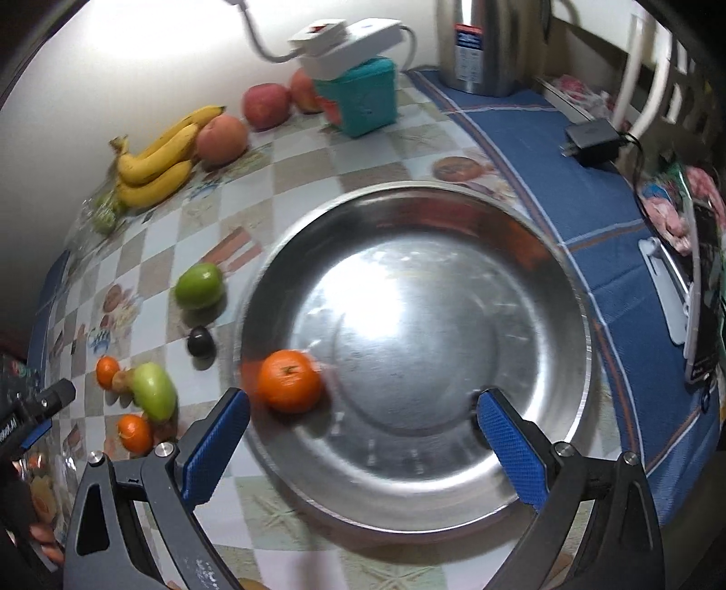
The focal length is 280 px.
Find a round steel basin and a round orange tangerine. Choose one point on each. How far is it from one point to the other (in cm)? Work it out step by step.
Round steel basin: pixel (454, 513), depth: about 11.8 cm
Round orange tangerine: pixel (289, 380), depth: about 15.0 cm
Gap across the image: about 11.7 cm
Depth gap = 15.0 - 11.8 = 3.2 cm
Straight-line distance = sqrt(gap across the image^2 + depth gap^2) = sqrt(11.7^2 + 3.2^2) = 12.1 cm
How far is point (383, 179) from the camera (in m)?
0.24
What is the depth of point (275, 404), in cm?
15.1
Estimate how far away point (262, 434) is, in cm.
14.8
